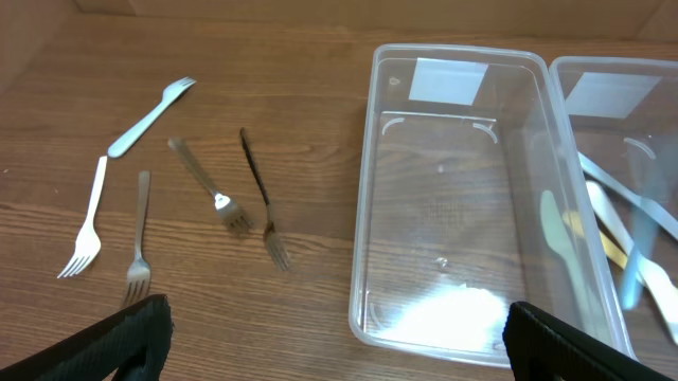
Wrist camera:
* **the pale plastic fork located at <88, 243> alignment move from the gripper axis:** Left by 27.6 centimeters; down by 14.4 centimeters.
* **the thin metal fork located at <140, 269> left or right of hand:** Left.
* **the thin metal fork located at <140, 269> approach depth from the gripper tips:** 21.6 centimeters.
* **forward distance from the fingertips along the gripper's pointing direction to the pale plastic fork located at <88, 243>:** 23.9 centimeters.
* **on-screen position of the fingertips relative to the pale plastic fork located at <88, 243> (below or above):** Below.
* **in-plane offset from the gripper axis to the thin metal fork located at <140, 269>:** Left by 21.0 centimeters; down by 16.0 centimeters.
